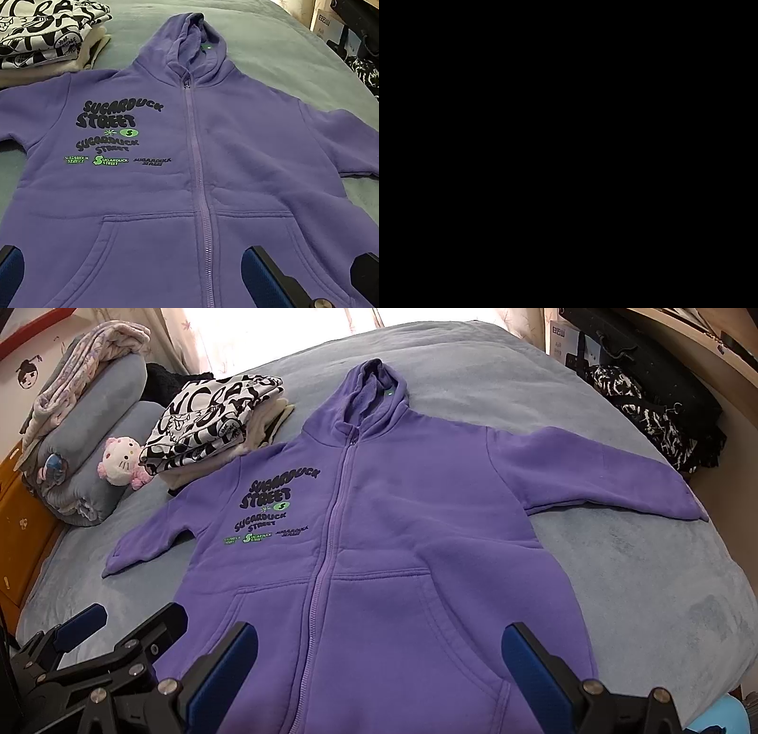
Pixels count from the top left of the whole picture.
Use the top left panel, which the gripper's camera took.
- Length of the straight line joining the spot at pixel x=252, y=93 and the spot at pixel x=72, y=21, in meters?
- 0.369 meters or so.
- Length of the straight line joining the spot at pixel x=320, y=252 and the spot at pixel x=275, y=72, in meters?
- 0.458 meters or so.
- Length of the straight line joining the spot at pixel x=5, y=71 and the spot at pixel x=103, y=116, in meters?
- 0.229 meters or so.
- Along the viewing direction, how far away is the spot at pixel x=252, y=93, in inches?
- Maybe 20.2 inches.
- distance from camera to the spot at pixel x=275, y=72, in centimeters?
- 60.7 centimeters from the camera.
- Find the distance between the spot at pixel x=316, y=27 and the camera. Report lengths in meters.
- I'd estimate 1.277 meters.
